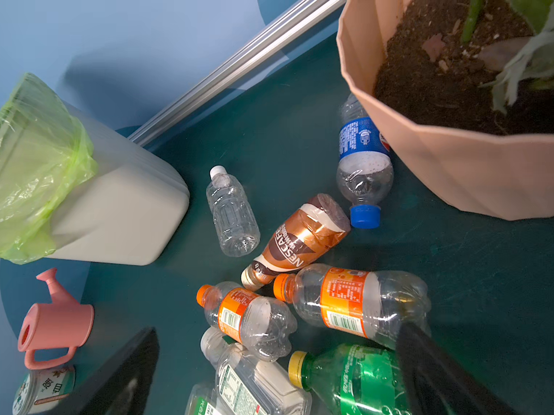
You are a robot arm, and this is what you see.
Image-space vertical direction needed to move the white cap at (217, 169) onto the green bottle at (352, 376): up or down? Down
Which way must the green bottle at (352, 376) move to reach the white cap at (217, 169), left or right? Left
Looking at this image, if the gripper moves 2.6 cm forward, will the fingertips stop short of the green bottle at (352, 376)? Yes
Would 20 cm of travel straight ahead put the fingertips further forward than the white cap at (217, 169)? No
